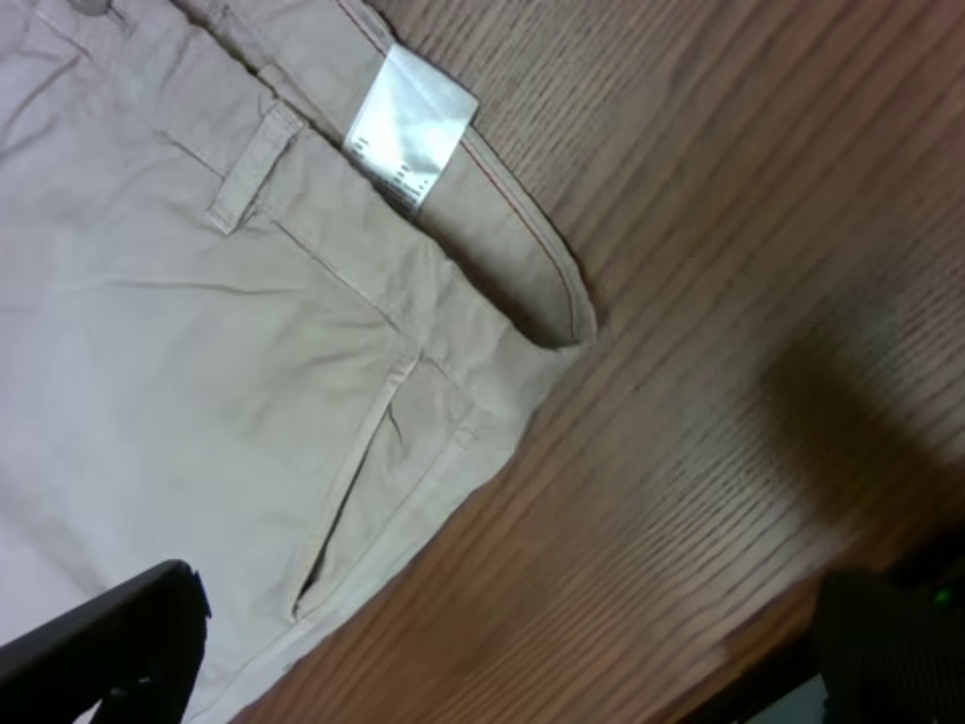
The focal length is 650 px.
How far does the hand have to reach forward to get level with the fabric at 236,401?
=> Roughly 18.9cm.
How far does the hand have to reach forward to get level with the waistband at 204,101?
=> Roughly 20.2cm.
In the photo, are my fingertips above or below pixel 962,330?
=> The fingertips appear below pixel 962,330 in the photo.
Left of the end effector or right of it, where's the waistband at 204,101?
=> Left.
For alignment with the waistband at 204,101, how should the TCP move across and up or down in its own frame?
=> The sideways and vertical offset from the gripper's axis to the waistband at 204,101 is 12.1cm to the left and 5.8cm up.
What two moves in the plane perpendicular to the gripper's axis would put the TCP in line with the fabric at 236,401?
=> The in-plane displacement from the gripper axis to the fabric at 236,401 amounts to 12.5cm to the left and 6.9cm down.
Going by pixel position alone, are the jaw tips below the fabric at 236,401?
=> Yes.
